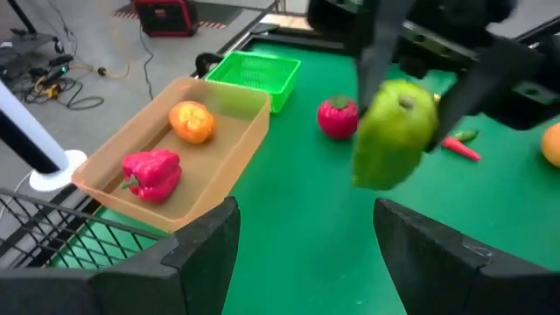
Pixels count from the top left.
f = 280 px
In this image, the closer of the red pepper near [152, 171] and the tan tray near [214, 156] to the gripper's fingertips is the red pepper.
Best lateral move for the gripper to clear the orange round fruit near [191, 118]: right.
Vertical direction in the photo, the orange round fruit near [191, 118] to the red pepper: down.
